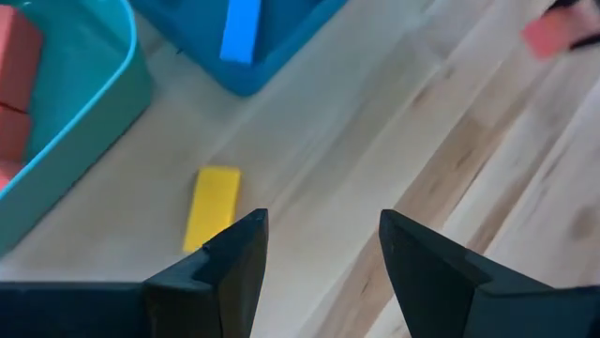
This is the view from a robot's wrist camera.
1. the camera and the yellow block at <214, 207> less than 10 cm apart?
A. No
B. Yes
A. No
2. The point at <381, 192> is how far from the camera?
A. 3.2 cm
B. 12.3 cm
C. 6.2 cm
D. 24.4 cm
D. 24.4 cm
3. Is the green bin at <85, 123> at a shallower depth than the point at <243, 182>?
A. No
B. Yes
B. Yes
